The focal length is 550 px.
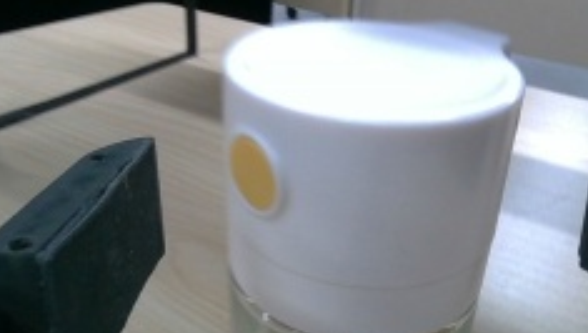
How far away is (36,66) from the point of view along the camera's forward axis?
17.73 inches

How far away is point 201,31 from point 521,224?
387 millimetres

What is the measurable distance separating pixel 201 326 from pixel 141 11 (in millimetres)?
486

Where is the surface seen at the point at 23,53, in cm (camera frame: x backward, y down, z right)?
(-47.7, -9.8, -23.4)

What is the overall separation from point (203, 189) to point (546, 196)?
0.635 feet

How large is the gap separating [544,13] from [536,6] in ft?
0.09

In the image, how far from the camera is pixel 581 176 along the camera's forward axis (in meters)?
0.33

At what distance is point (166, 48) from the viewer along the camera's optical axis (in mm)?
503

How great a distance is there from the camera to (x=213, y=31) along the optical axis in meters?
0.56

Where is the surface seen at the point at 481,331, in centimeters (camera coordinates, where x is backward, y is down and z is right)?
(-21.3, 6.4, 7.3)

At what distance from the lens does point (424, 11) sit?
1541 millimetres

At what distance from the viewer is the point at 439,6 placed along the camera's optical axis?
151.5cm

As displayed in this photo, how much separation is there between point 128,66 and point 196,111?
110mm

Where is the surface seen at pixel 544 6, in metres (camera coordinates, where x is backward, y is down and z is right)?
(-1.389, -0.426, 0.666)

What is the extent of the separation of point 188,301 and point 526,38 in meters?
1.46

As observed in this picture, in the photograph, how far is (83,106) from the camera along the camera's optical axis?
0.39m

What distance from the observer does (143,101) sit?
0.40m

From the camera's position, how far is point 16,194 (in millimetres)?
288
